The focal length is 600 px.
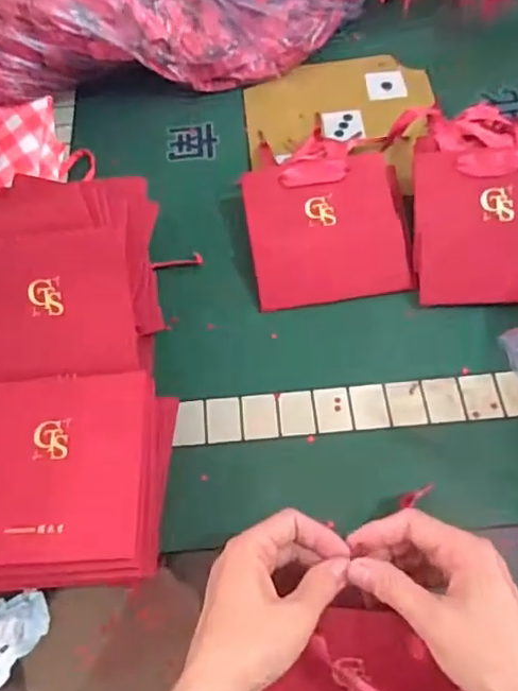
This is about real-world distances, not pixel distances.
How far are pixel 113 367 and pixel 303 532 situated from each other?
191 mm

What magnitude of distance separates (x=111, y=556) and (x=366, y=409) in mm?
236

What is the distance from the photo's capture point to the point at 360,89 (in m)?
0.683

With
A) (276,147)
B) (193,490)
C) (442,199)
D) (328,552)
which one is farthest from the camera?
(276,147)

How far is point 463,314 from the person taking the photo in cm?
53.5

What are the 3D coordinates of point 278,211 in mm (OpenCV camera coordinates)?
(19, -128, 569)

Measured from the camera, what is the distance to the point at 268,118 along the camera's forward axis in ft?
2.186

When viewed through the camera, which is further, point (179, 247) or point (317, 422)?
point (179, 247)

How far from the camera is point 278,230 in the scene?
566mm

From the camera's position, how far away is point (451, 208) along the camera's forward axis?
0.547 metres

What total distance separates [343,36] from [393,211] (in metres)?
0.292

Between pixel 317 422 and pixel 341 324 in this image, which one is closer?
pixel 317 422

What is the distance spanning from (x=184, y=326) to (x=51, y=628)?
26.9cm

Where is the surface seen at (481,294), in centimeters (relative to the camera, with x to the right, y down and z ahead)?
(19.4, -4.5, 53.0)

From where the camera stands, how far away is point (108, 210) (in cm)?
49.4

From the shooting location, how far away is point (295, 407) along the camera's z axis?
513mm

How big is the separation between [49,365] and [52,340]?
21mm

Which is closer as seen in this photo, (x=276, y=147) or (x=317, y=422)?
(x=317, y=422)

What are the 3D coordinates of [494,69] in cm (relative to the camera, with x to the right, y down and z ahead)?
(27.1, -31.9, 69.0)

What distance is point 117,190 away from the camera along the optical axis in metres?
0.506

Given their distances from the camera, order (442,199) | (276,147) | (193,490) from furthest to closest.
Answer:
(276,147)
(442,199)
(193,490)

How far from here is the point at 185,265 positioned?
572 mm

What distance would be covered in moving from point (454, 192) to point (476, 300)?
0.101 meters
